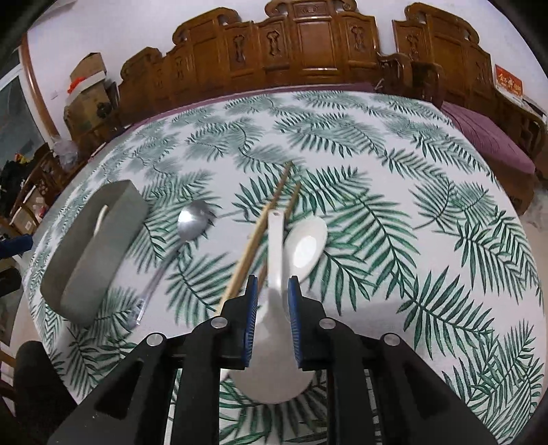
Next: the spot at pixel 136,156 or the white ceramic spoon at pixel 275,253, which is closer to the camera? The white ceramic spoon at pixel 275,253
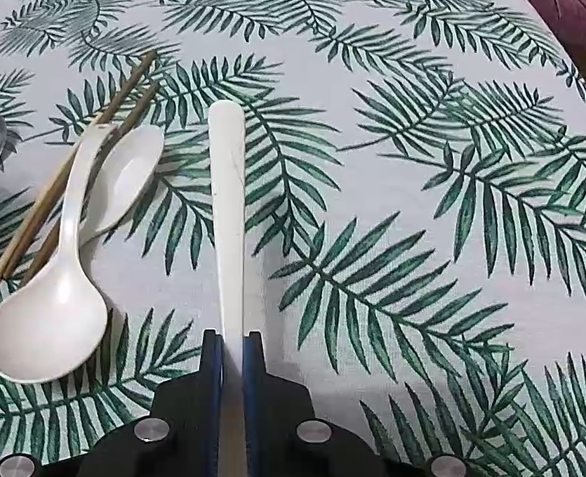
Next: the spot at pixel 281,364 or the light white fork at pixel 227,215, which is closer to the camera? The light white fork at pixel 227,215
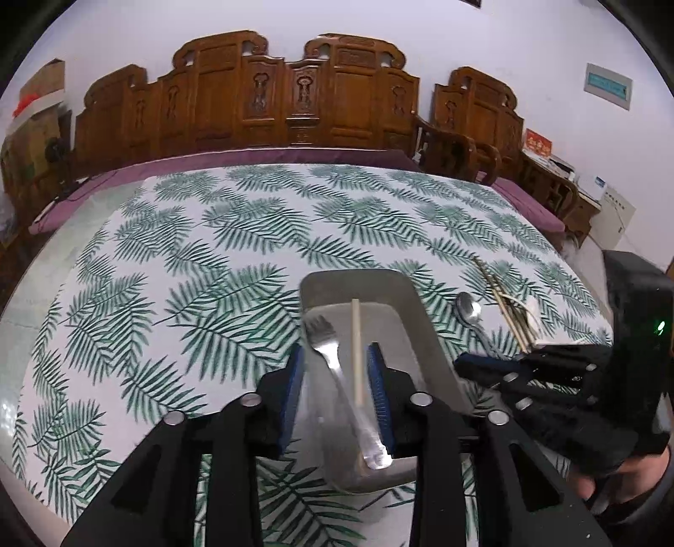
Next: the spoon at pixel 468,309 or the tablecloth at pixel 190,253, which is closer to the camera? The spoon
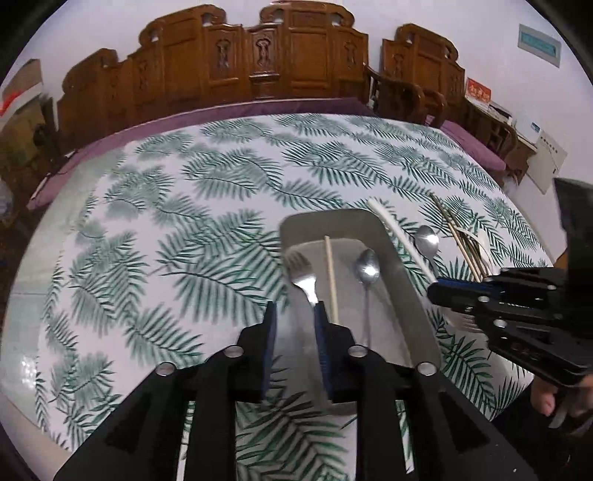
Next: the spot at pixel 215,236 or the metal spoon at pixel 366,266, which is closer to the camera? The metal spoon at pixel 366,266
